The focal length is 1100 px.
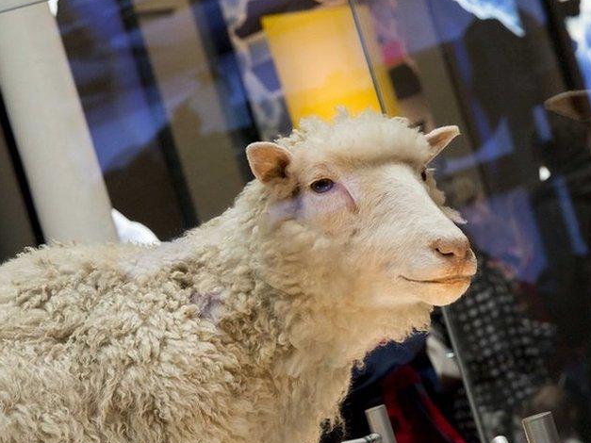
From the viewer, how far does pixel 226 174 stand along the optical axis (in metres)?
2.11

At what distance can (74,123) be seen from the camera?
2.00m

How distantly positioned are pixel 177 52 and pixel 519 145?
0.73 metres

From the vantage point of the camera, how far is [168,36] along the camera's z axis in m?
2.23

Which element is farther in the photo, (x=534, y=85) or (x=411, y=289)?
(x=534, y=85)

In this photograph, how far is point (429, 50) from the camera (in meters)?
2.33

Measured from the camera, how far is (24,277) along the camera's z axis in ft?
5.04

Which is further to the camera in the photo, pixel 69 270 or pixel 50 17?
pixel 50 17

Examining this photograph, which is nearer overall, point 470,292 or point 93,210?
point 93,210

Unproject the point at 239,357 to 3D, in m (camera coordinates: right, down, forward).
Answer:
(-0.08, 0.19, 1.50)

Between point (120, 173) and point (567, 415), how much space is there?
40.2 inches

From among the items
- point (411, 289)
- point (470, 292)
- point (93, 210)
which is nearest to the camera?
point (411, 289)

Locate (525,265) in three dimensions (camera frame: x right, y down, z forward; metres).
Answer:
(0.48, 0.09, 2.32)

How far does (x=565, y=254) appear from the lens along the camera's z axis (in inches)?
89.5

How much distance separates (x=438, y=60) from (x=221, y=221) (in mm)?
852

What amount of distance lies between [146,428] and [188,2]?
3.59 feet

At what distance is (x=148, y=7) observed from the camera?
7.24 feet

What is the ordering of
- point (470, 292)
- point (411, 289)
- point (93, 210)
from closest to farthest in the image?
point (411, 289) → point (93, 210) → point (470, 292)

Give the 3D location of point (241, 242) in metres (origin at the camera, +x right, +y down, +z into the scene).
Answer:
(-0.08, 0.03, 1.58)

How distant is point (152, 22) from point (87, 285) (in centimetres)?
84

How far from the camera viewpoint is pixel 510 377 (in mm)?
2307

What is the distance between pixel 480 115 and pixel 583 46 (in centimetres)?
26

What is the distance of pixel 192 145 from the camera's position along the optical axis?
2.14 meters
